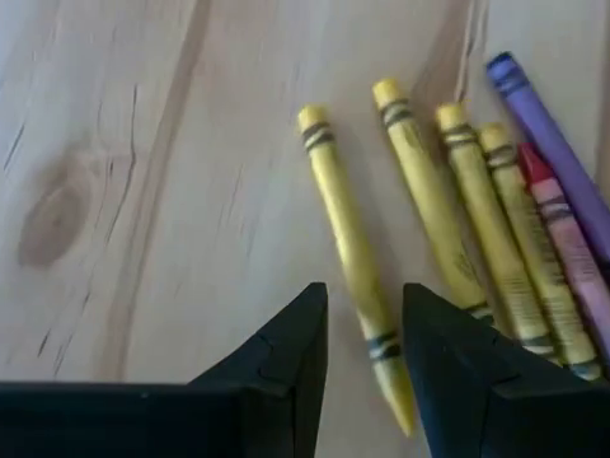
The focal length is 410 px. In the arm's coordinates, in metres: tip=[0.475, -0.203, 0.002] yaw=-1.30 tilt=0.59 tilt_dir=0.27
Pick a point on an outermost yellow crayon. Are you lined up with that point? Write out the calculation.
Outermost yellow crayon: pixel (353, 260)
Spot straight below the gripper: (369, 304)
Error right in the picture ≈ -0.004 m
Error up in the picture ≈ 0.012 m
Picture right, in the arm's axes = (cos(yaw), sin(yaw)) = (cos(-1.30), sin(-1.30)) = (0.267, -0.964)
Picture up, in the arm's axes = (-sin(yaw), cos(yaw)) = (0.964, 0.267)
Move = error right × picture right + error up × picture up = -0.004 × (0.267, -0.964) + 0.012 × (0.964, 0.267) = (0.011, 0.007) m
Goal = tip + move = (0.475, -0.203) + (0.011, 0.007) = (0.486, -0.196) m
Length of the move = √(0.011² + 0.007²) = 0.013 m
Lined up (within 0.02 m)? 0.013 < 0.02, so yes
